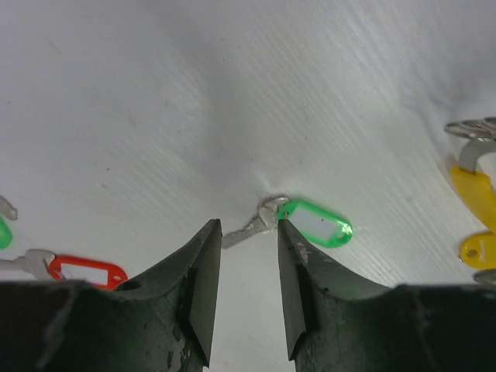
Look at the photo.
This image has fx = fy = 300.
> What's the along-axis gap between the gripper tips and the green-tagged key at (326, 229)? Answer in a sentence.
The along-axis distance from the fingertips to the green-tagged key at (326, 229) works out to 0.5 inches.
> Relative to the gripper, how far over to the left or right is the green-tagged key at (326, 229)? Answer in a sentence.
To line the gripper up with the green-tagged key at (326, 229), it needs to move 1.8 inches right.
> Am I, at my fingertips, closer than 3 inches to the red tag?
No
